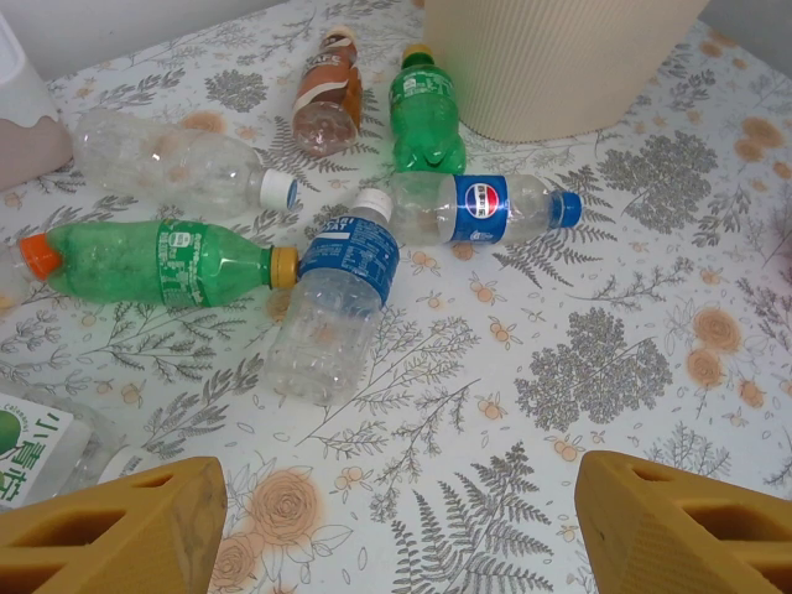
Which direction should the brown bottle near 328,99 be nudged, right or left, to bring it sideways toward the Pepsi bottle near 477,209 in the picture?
right
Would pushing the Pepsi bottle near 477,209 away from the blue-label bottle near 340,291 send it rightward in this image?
yes
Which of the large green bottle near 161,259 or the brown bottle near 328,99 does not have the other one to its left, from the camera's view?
the large green bottle
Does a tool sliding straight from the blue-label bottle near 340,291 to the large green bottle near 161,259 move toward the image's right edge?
no
